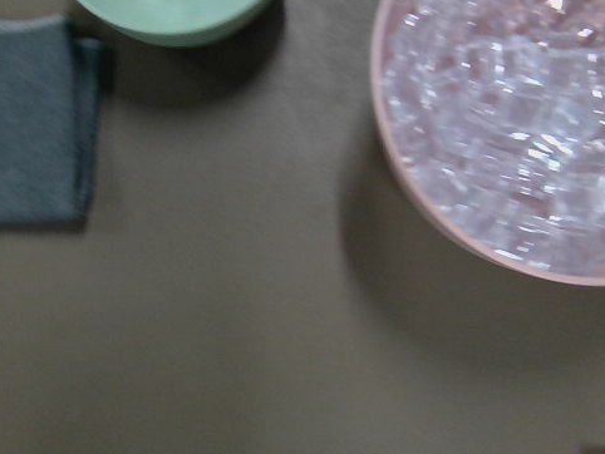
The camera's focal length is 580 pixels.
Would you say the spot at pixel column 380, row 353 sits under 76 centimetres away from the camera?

yes

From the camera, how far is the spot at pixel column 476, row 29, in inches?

12.6

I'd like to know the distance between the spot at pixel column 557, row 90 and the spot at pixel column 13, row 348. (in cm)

33.7

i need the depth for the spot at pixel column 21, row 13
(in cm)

35.8

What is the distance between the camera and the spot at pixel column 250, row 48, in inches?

14.1

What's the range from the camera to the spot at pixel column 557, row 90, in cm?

31.9

